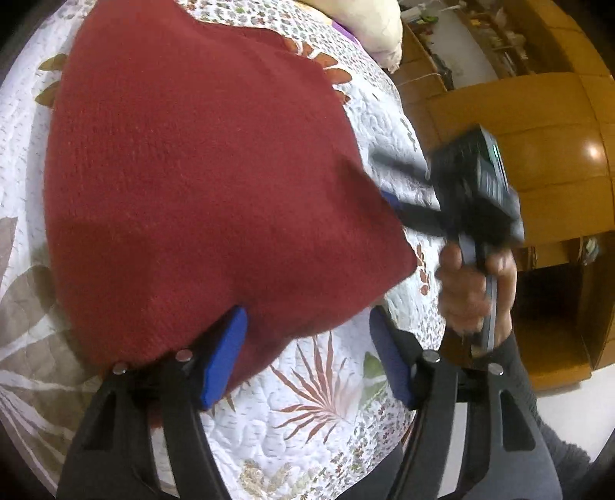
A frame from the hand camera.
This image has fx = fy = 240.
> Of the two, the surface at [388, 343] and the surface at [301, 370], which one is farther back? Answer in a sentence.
In terms of distance to the camera, between the surface at [388, 343] and the surface at [301, 370] the larger belongs to the surface at [301, 370].
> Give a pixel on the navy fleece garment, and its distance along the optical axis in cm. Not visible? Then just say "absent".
absent
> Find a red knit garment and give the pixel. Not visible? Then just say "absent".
[200, 184]
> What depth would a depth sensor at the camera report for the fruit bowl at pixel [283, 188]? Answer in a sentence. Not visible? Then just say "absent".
absent
